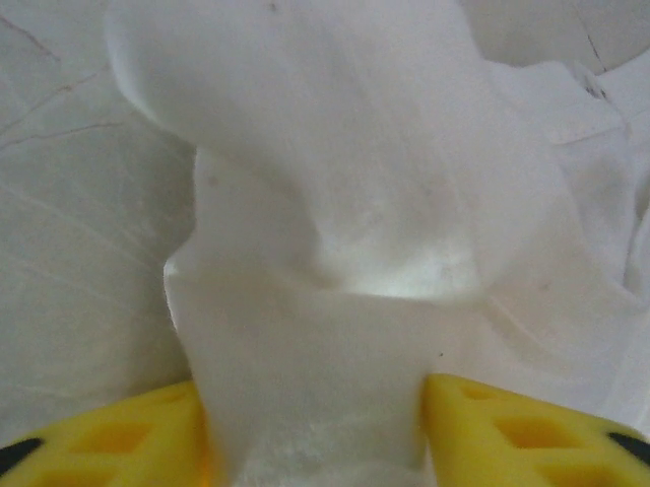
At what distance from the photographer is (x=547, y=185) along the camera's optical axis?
0.127 m

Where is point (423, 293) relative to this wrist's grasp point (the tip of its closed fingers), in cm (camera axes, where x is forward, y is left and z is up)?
(0.5, -2.5, 2.3)

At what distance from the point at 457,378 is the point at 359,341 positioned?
23mm

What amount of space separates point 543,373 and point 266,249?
0.122 meters

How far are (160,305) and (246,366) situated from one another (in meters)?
0.022

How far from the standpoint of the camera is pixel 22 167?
6.7cm

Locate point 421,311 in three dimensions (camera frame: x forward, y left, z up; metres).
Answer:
(0.097, -0.025, -0.016)

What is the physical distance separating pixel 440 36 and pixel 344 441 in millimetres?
100

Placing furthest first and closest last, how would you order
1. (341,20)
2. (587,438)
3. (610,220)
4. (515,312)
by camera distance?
(610,220) → (515,312) → (341,20) → (587,438)

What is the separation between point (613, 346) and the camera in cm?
17.0

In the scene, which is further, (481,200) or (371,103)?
(481,200)

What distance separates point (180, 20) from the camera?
7.0 cm

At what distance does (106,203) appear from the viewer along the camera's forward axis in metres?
0.074

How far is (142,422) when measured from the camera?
0.070 metres

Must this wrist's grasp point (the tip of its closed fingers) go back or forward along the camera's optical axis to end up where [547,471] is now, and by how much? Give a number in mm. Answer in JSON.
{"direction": "back", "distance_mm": 34}

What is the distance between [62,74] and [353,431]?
0.290 ft

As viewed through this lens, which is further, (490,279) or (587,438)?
(490,279)

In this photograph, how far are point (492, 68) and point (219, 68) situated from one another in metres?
0.080

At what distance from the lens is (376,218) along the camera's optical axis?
0.089 meters

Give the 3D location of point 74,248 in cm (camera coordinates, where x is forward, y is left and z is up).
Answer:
(7.3, 4.5, -0.1)

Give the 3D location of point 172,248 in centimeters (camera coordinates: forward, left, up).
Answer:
(8.1, 3.0, -0.1)

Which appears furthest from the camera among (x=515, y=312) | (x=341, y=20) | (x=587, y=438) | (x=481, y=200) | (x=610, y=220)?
(x=610, y=220)

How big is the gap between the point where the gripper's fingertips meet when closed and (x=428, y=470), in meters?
0.031

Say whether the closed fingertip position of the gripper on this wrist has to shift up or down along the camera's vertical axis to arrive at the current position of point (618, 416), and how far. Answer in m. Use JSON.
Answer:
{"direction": "down", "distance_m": 0.045}

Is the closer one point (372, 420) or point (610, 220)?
point (372, 420)

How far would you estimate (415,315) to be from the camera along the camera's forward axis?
9.5cm

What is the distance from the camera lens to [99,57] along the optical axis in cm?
6.9
